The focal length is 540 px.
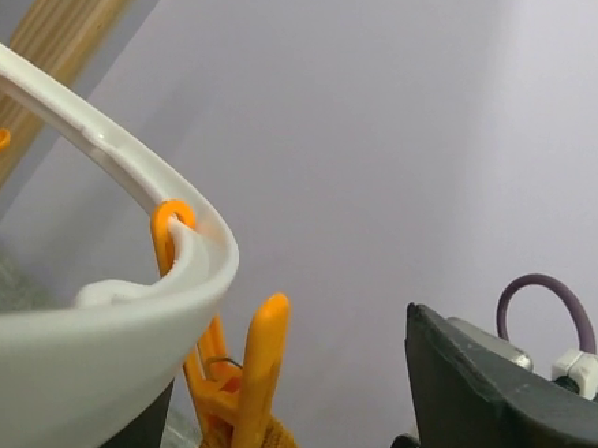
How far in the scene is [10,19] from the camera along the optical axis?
1.756ft

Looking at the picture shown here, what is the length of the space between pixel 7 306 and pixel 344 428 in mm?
516

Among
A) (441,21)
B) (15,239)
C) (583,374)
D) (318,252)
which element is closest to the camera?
(583,374)

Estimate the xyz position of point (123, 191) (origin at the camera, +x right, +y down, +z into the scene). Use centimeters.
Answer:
(-25.5, -4.6, 78.8)

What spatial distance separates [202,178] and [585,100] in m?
0.519

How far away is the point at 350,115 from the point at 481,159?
18.4 centimetres

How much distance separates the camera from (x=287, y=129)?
73.6 cm

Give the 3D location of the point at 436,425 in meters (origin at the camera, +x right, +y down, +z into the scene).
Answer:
(0.029, 0.042, 0.109)

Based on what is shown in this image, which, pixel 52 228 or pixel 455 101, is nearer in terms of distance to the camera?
pixel 455 101

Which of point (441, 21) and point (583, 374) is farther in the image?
point (441, 21)

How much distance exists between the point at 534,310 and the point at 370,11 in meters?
0.464

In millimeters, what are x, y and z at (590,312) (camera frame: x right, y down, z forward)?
(407, 123, 726)

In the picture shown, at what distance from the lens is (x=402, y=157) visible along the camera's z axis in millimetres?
722

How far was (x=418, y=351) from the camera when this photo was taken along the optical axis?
127 millimetres

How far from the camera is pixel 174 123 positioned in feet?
2.484

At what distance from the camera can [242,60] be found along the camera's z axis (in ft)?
2.388

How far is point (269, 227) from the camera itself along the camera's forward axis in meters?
0.765

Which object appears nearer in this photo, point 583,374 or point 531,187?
point 583,374

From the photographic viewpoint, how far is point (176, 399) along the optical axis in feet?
2.710

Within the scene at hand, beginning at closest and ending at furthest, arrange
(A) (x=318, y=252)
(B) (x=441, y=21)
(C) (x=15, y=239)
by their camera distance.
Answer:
(B) (x=441, y=21) < (A) (x=318, y=252) < (C) (x=15, y=239)

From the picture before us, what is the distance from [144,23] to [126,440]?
72.5 cm

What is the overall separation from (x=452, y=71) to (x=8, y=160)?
1.739ft

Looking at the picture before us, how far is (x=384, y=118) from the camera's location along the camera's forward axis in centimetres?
71.6
